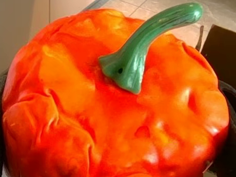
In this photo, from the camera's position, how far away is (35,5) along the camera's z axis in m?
1.30

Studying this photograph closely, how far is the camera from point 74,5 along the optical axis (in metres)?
1.61

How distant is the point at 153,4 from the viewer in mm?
2097

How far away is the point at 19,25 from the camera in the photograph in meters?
1.26

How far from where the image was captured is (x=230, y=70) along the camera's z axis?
1.23 metres

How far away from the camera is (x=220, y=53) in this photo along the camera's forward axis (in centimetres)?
120.4

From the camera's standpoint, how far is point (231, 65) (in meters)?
1.21

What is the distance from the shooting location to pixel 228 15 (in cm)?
217.1

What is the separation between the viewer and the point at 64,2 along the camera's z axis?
4.941 ft
